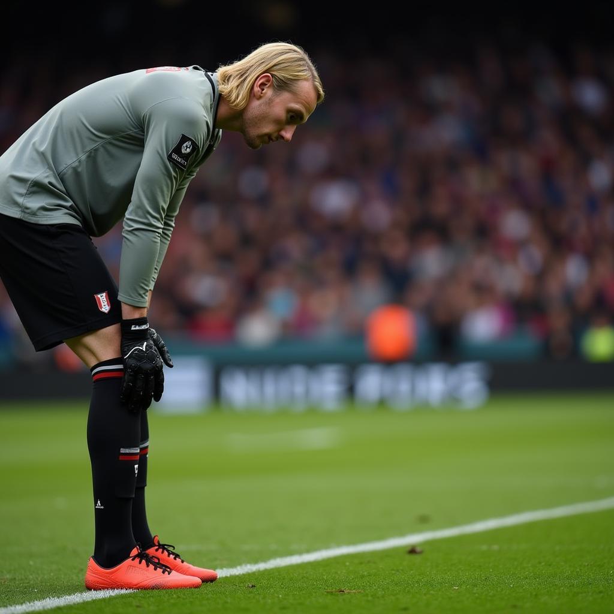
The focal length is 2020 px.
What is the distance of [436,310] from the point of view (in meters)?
33.9

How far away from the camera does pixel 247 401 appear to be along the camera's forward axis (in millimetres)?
32187

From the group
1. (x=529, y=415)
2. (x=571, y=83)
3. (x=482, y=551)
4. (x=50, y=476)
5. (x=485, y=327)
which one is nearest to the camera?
(x=482, y=551)

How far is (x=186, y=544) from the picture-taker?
10.4 m

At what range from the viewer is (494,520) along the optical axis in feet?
38.8

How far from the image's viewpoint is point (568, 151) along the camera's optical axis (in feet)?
135

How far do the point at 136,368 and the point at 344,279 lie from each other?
93.3 ft

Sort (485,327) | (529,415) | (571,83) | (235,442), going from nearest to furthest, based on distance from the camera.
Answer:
1. (235,442)
2. (529,415)
3. (485,327)
4. (571,83)

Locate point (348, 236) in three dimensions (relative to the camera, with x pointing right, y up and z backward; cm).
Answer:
(79, 134, -3837)

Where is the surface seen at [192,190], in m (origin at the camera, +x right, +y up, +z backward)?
(-2.33, 2.35, -40.97)

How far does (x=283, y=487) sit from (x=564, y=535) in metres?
5.45

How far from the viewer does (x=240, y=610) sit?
6746 mm

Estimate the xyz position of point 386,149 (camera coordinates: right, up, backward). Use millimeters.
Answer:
(1628, 3225, -41437)

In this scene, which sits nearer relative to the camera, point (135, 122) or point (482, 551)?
point (135, 122)

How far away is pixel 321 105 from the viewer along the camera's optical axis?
42.3 meters

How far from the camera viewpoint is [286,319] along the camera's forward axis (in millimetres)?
34875

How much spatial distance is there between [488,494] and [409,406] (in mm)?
17958

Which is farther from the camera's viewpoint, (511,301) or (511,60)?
(511,60)

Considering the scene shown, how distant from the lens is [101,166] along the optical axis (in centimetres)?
754

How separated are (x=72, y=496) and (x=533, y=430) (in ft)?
34.2

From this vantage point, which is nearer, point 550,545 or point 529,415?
point 550,545

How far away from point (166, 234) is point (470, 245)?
95.7ft

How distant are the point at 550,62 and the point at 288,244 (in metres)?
9.68
